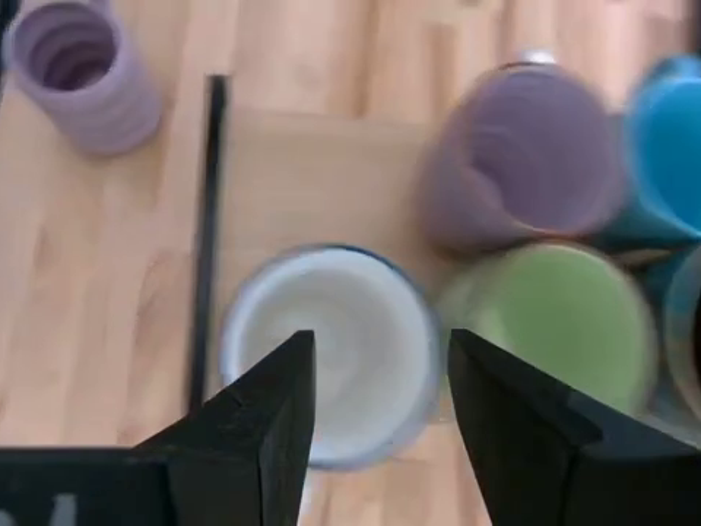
closer to viewer the spot at pixel (478, 329) vs the spot at pixel (151, 167) ... the spot at pixel (478, 329)
closer one (the spot at pixel (501, 415), the spot at pixel (377, 54)) ... the spot at pixel (501, 415)
greater camera distance (the spot at pixel (335, 325), the spot at pixel (437, 154)) ... the spot at pixel (437, 154)
the spot at pixel (215, 105) camera range ... 26.3 centimeters
true distance the spot at pixel (151, 167) to the spot at pixel (335, 325) ... 31.6 centimeters
